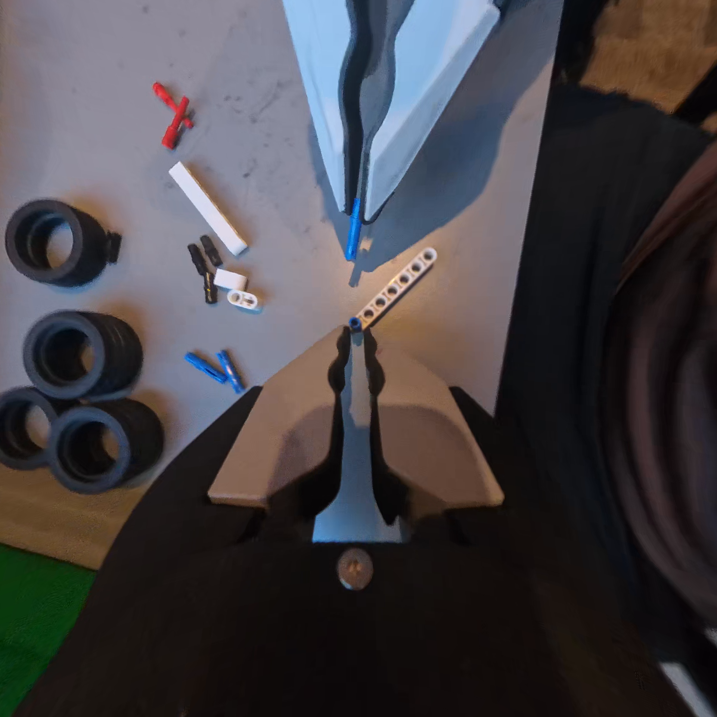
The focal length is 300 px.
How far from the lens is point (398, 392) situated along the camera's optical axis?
93 mm

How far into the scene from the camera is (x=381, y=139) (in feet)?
0.32

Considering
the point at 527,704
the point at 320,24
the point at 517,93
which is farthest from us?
the point at 517,93

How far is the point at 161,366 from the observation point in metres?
0.16

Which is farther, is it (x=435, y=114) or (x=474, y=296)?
(x=474, y=296)

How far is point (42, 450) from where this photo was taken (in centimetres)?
16.4

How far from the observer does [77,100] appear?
0.532ft

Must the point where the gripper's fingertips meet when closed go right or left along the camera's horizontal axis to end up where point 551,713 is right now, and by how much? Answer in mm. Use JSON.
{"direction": "right", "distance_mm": 24}

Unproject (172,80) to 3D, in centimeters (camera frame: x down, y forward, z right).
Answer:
(-14.7, 15.9, -9.8)

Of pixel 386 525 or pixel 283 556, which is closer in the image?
pixel 283 556

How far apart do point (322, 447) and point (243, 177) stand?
5.98 inches

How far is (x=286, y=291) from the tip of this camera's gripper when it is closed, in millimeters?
43

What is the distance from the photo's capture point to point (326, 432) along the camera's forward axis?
80 mm

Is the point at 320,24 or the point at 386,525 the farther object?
the point at 386,525

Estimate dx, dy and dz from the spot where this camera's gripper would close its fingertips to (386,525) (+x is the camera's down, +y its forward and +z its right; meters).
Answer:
(0.100, 0.001, 0.015)

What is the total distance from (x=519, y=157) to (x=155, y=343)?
21.0 centimetres

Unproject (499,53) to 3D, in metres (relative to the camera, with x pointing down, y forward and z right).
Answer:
(-0.150, 0.148, 0.069)

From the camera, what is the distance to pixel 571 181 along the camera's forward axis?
22.8 centimetres

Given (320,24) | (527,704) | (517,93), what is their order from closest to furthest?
1. (527,704)
2. (320,24)
3. (517,93)

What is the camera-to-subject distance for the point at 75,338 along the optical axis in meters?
0.16

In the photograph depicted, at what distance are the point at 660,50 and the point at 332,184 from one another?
1.25 metres

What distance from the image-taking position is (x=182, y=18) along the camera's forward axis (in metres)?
0.16

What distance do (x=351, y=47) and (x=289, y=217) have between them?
7.8 cm

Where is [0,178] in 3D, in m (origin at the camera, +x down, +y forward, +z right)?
(-0.099, 0.166, -0.197)

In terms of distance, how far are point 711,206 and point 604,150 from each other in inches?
3.14

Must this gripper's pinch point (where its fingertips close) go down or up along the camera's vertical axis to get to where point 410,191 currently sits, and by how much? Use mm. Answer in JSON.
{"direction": "up", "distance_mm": 70}

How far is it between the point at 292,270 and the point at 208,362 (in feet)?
0.22
